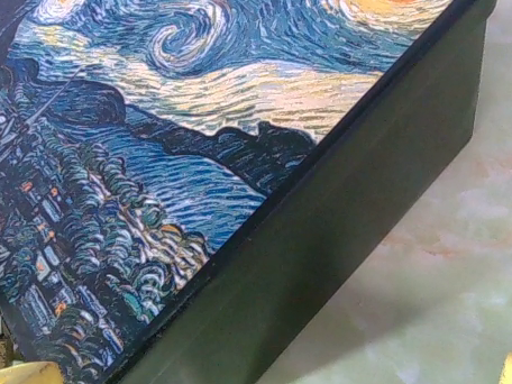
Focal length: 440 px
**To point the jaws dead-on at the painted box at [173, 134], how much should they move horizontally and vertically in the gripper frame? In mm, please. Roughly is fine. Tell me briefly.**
Move the gripper 31 millimeters left and 38 millimeters up.

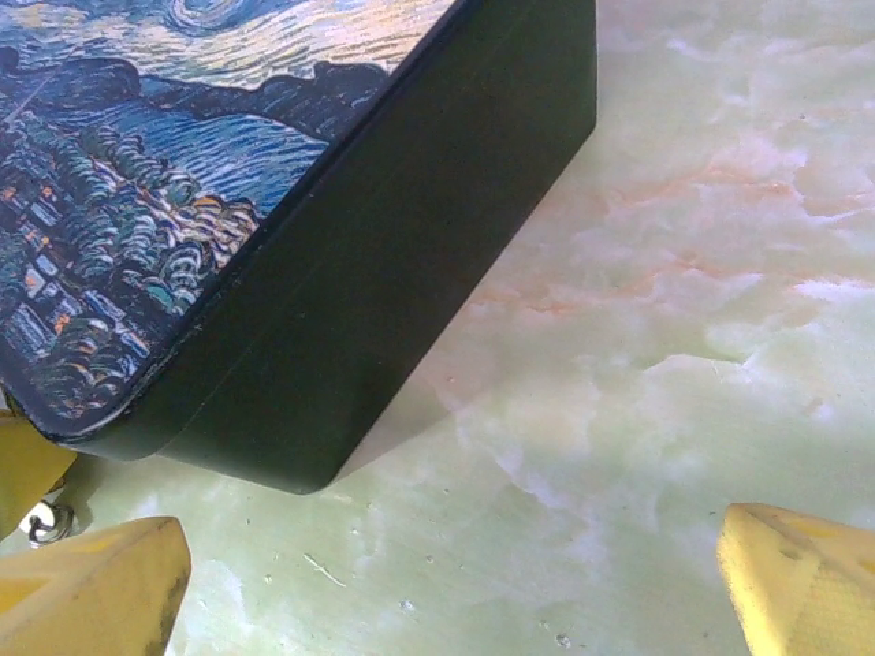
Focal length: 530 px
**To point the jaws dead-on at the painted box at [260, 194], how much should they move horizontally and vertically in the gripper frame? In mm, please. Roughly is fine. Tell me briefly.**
Move the gripper 37 millimeters left and 53 millimeters up.

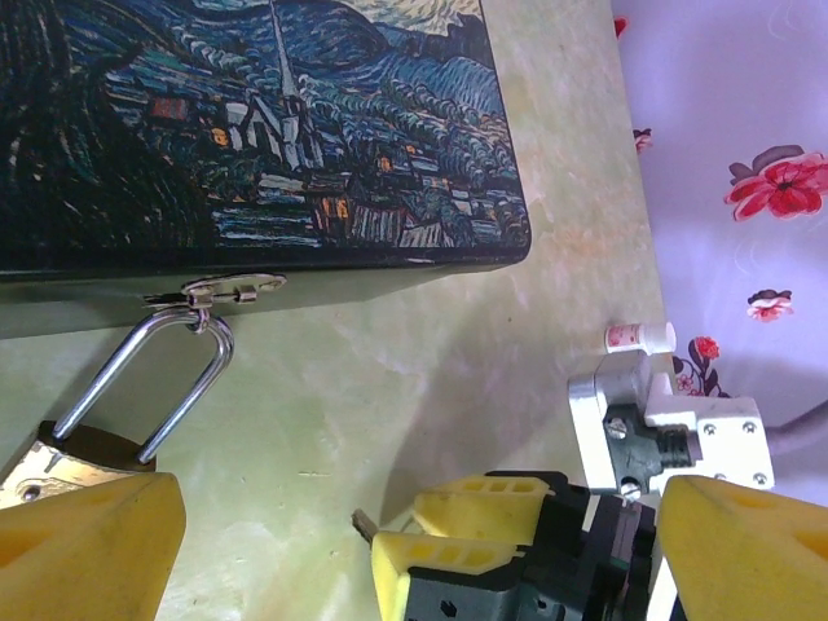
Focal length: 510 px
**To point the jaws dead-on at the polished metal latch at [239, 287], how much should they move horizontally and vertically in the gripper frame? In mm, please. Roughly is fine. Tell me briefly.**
Move the gripper 39 millimeters left and 23 millimeters up.

